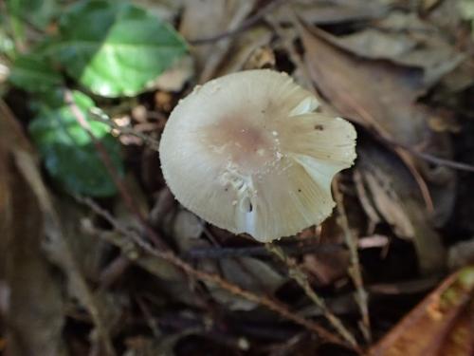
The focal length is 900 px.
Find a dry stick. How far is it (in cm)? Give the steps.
Location: (173, 255)
Edge pixels: (64, 96), (357, 349)
Span in pixels = sqrt((357 - 64)**2 + (349 - 96)**2) = 387 px
Actual span ~ 10.9 cm
Distance from the camera = focal length * actual span / span in pixels = 900 * 10.9 / 387 = 25.3 cm
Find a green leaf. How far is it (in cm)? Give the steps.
Location: (76, 149)
Edge pixels: (46, 106), (107, 196)
Span in pixels = sqrt((107 - 46)**2 + (196 - 106)**2) = 109 px
Actual span ~ 3.4 cm
Distance from the camera = focal length * actual span / span in pixels = 900 * 3.4 / 109 = 28.1 cm
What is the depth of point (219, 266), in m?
0.267
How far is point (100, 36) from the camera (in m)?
0.287
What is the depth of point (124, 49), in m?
0.284
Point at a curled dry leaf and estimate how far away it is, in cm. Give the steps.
Location: (400, 204)
Edge pixels: (363, 144), (442, 270)
Span in pixels = sqrt((442 - 363)**2 + (270 - 144)**2) = 149 px
Actual span ~ 4.4 cm
Distance from the camera = focal length * actual span / span in pixels = 900 * 4.4 / 149 = 26.6 cm
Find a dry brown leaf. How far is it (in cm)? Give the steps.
Location: (382, 107)
Edge pixels: (300, 26), (454, 187)
Span in pixels = sqrt((454 - 300)**2 + (187 - 26)**2) = 223 px
Actual span ~ 6.9 cm
Distance from the camera = focal length * actual span / span in pixels = 900 * 6.9 / 223 = 27.8 cm
